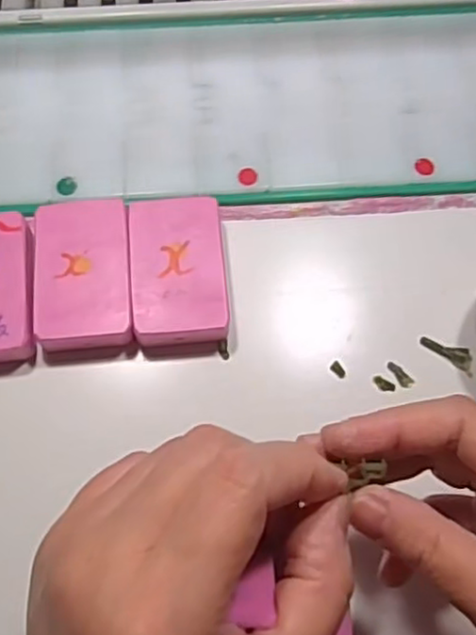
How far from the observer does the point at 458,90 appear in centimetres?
37.1

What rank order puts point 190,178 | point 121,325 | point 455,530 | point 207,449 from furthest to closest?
1. point 190,178
2. point 121,325
3. point 455,530
4. point 207,449

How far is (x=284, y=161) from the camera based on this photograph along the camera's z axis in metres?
0.35

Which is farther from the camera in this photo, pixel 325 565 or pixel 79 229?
pixel 79 229

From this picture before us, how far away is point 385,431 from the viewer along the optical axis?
0.23 meters

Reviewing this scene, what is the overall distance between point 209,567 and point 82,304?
173 mm

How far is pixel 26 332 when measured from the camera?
0.31m

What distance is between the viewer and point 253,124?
0.36 meters

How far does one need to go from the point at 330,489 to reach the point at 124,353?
0.505ft

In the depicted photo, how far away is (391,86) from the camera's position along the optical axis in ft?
1.21

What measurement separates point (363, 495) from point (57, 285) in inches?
6.72

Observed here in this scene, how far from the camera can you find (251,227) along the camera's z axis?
0.35 meters

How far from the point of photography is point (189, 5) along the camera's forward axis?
1.314ft

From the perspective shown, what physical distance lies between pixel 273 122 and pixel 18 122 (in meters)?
0.14

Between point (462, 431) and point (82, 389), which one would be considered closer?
point (462, 431)

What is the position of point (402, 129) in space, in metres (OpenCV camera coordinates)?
(0.091, -0.105, 0.364)

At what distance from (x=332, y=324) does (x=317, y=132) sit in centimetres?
10.7

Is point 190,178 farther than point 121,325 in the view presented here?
Yes

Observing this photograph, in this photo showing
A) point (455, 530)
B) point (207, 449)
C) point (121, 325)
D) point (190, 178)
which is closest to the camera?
point (207, 449)

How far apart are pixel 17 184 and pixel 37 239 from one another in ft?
0.14

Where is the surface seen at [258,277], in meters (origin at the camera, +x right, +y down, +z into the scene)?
(0.010, -0.021, 0.340)

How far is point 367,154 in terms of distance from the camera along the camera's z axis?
35.7cm

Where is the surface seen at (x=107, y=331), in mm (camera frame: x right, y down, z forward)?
(-60, 5, 311)
